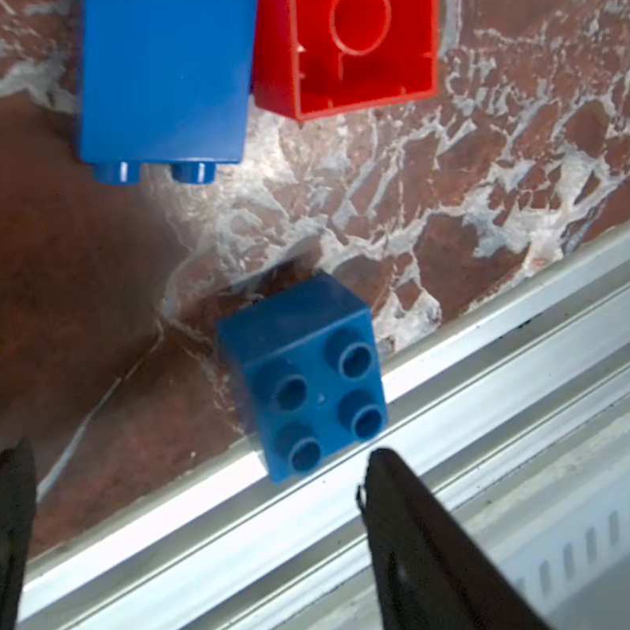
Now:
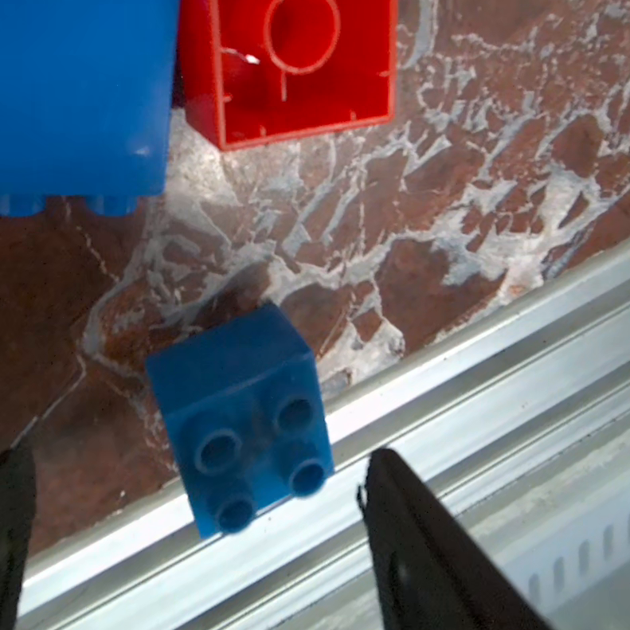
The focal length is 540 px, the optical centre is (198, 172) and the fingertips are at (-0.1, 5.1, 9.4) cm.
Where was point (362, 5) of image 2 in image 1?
out of view
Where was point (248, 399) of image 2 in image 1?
[314, 348]
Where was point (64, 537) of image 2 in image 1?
[141, 495]
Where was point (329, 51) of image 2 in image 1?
[382, 36]
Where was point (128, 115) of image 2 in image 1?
[216, 92]
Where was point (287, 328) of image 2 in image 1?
[342, 290]
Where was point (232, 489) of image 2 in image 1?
[301, 434]
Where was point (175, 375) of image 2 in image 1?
[244, 334]
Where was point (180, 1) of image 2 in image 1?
out of view
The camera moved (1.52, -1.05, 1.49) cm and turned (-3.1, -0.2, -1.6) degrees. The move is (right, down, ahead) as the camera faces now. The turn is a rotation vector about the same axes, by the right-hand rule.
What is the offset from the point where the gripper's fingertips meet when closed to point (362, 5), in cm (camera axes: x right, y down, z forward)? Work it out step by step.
Match in image 1: out of view, so can't triangulate
Estimated depth ≈ 8.6 cm
Right of the camera ≈ 2.6 cm
Down from the camera ≈ -2.5 cm
Offset = (right, down, depth) - fingertips = (2.6, -2.5, 8.6) - (-0.1, 5.1, 9.4) = (2.7, -7.6, -0.8) cm
Between the fingers? no
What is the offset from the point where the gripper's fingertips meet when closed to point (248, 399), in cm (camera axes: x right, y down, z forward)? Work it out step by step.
Match in image 1: (314, 348)
Lens distortion: small
Without the rotation = (314, 348) rotated by (3.1, 0.2, 1.6) degrees = (310, 319)
Parallax in y = 319 - 399 = -80 px
Pixels from centre = 319 - 172 = 147 px
Depth = (focal length × move down - pixels from centre × move ahead) / parallax = (540 × (-1.05) - 147 × 1.49) / (-80) = (-567 - 219.03) / (-80) = -786.03 / (-80) = 9.8 cm
Right of the camera ≈ 0.9 cm
Down from the camera ≈ 3.9 cm
Offset = (right, down, depth) - fingertips = (0.9, 3.9, 9.8) - (-0.1, 5.1, 9.4) = (1.0, -1.2, 0.4) cm
Between the fingers? maybe
